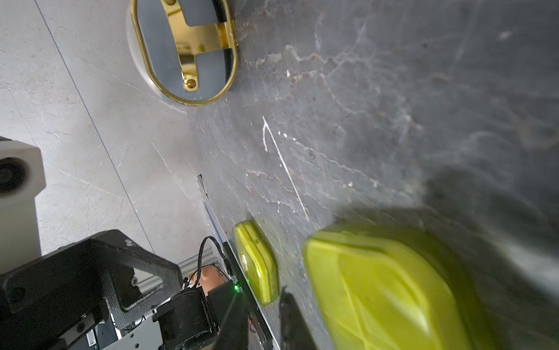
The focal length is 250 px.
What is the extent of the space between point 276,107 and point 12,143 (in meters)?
0.155

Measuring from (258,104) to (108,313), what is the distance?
0.197 metres

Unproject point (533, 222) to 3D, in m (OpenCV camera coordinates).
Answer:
(0.059, 0.010, 0.061)

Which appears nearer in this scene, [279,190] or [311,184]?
[311,184]

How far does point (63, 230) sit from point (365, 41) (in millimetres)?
720

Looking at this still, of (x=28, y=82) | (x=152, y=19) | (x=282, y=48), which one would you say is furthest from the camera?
(x=28, y=82)

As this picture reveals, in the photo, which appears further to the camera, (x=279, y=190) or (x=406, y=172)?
(x=279, y=190)

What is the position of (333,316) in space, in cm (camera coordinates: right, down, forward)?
(2.4, 5.8, 11.3)

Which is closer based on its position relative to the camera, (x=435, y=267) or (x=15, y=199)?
(x=435, y=267)

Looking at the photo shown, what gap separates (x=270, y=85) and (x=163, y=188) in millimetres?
570

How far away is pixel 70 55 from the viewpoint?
40.3 centimetres

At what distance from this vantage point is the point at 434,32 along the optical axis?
6.3cm

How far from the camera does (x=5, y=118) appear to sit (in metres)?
0.399

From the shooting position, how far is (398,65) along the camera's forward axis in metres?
0.074

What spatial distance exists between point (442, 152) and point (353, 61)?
0.133 feet

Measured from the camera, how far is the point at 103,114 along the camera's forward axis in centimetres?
47.4

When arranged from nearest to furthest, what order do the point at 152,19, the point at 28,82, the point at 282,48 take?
the point at 282,48, the point at 152,19, the point at 28,82

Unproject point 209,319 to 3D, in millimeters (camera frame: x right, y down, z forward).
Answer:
(-119, 226, 419)

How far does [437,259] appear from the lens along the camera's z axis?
78 mm

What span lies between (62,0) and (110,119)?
0.196m

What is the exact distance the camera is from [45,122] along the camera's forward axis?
43.1 cm

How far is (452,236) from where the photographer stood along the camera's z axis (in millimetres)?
79

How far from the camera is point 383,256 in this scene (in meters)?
0.080
